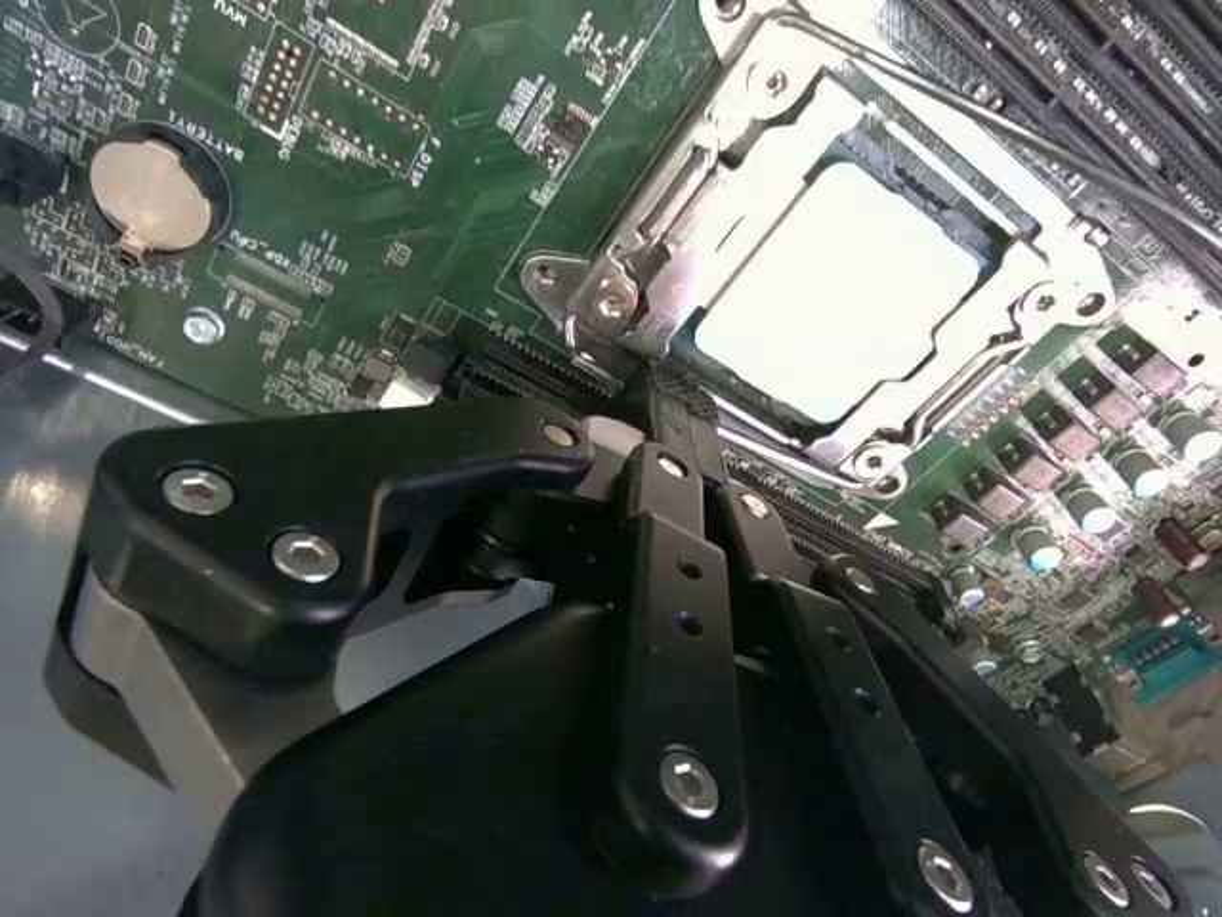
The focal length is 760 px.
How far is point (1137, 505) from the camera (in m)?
0.187
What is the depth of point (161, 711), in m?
0.069
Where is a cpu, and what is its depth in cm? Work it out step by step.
Location: (850, 287)
Opposite edges: (767, 395), (916, 208)
Size in the image = sqrt((916 - 767)**2 + (395 - 208)**2) = 239 px
Actual size ~ 4.4 cm
Depth = focal length * actual size / size in the image = 760 * 4.4 / 239 = 14.0 cm
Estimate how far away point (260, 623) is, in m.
0.067
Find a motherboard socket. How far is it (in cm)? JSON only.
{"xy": [631, 251], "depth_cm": 14.0}
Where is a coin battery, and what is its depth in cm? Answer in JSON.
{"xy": [155, 191], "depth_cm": 13.1}
